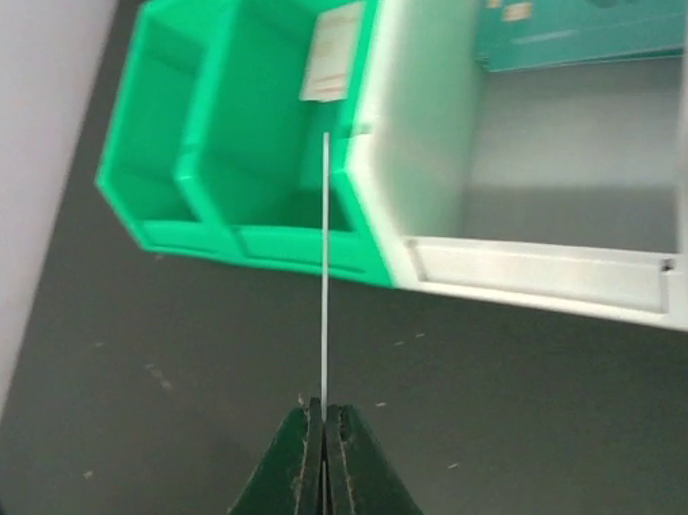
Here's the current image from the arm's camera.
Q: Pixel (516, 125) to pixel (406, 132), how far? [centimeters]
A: 6.3 cm.
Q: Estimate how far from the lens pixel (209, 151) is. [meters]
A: 0.292 m.
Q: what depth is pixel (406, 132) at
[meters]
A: 0.222 m.
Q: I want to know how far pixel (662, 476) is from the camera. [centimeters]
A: 19.3 cm.
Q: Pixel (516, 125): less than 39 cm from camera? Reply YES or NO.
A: YES.
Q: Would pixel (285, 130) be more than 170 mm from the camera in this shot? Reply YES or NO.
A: YES.
